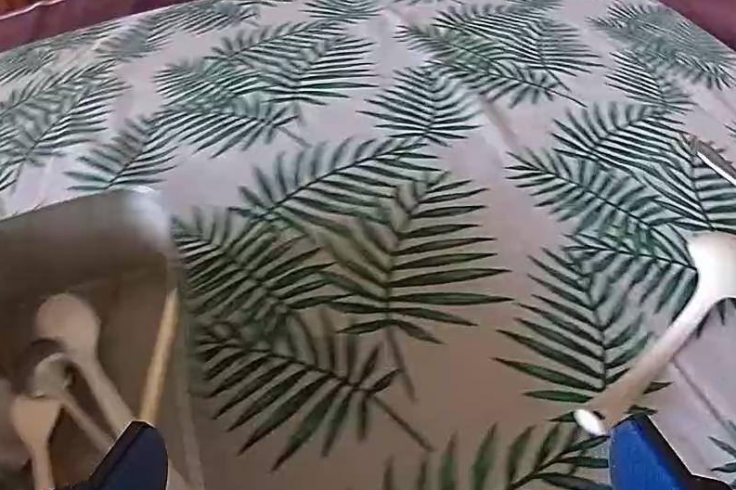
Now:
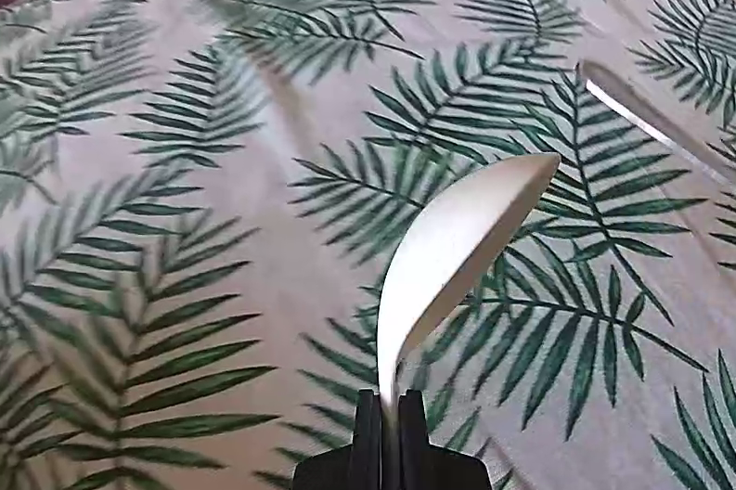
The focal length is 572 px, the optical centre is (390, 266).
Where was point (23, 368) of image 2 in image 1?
[295, 247]
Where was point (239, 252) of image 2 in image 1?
[476, 200]
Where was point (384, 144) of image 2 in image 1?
[568, 155]
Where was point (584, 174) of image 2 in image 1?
[698, 195]
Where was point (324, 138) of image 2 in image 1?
[525, 143]
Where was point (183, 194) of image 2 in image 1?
[423, 158]
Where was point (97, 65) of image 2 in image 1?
[323, 60]
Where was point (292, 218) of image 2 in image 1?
[511, 187]
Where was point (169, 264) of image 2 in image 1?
[422, 199]
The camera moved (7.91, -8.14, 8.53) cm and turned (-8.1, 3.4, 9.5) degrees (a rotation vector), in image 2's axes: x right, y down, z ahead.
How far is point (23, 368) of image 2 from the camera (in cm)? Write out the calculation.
Same point in image 1: (295, 247)
Lens distortion: too large to triangulate
Depth ≈ 19.3 cm
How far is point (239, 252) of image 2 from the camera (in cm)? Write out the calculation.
Same point in image 1: (476, 200)
Lens distortion: small
With the camera's turn undone = (476, 200) rotated by (8.1, -3.4, -9.5) degrees = (425, 106)
Parallax in x = 425 − 239 = 186 px
Pixels from centre = 425 − 390 = 35 px
Depth = (focal length × move right − pixels from centre × move ahead) ÷ parallax = (572 × 7.91 − 35 × 8.53) ÷ 186 = (4524.52 − 298.55) ÷ 186 = 4225.97 ÷ 186 = 22.7 cm
